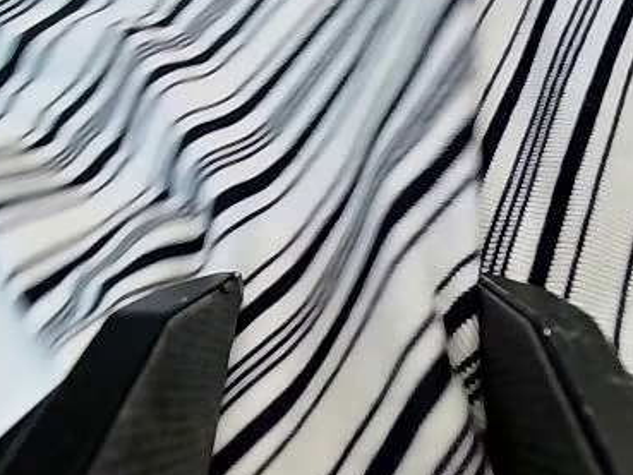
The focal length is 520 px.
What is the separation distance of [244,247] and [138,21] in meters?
0.083

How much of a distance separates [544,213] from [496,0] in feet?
0.196

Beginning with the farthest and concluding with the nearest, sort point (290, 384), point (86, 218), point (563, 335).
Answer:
point (86, 218) → point (290, 384) → point (563, 335)

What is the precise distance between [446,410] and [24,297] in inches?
3.67

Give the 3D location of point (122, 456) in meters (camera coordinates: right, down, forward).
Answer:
(-0.022, 0.025, 0.060)

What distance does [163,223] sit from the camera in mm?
123

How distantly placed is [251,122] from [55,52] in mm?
66

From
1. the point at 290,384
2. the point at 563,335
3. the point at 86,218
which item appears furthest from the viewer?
the point at 86,218

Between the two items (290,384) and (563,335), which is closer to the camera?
(563,335)

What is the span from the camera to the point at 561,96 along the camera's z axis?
110 mm

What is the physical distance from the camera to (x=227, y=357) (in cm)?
8.5

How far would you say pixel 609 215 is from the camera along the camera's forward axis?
0.096 metres

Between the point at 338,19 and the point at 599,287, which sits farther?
the point at 338,19

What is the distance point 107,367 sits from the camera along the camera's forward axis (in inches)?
2.61

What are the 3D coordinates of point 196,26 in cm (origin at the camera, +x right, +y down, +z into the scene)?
(-3.2, -5.7, 14.9)

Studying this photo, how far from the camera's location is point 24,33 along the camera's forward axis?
160mm

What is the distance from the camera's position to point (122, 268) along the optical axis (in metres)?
0.119

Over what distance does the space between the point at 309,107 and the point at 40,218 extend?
6.9 centimetres

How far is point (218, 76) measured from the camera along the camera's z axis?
0.456 ft

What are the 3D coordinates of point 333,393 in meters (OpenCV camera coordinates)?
(0.003, 0.028, 0.091)

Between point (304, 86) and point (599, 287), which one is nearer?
point (599, 287)

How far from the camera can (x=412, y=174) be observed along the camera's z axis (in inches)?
4.25

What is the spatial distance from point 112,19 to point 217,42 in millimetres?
34
